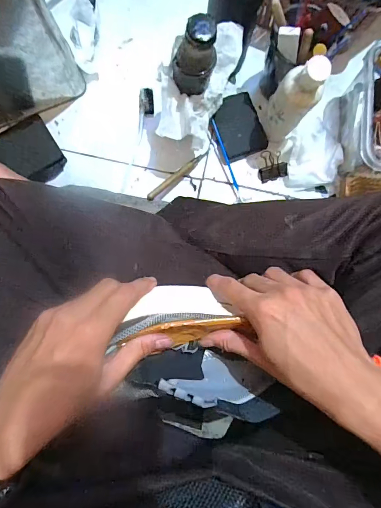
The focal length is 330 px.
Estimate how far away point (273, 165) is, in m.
0.483
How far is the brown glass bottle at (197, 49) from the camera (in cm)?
38.1
